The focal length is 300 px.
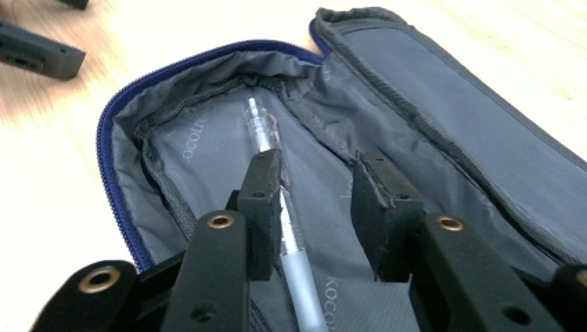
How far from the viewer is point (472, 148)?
0.491 feet

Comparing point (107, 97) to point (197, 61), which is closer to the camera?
point (197, 61)

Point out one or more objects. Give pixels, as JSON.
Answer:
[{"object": "clear-tipped silver pen", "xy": [262, 127]}]

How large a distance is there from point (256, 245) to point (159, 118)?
0.397 feet

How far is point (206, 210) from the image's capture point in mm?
150

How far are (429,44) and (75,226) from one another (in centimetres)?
24.4

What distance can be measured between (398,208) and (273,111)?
4.90 inches

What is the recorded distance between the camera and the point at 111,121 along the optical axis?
12.8 cm

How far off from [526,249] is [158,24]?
10.23 inches

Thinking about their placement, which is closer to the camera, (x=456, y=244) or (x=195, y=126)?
(x=456, y=244)

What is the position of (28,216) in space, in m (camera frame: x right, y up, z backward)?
(-0.135, -0.026, -0.152)

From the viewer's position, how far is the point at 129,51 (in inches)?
8.11

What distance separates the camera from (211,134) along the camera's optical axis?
171 mm

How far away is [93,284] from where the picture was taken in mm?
57

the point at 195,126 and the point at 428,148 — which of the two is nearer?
the point at 428,148

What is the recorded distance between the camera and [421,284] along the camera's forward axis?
0.230 feet

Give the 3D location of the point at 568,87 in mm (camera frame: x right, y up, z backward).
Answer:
(204, 58, -221)

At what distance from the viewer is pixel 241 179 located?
6.34 inches
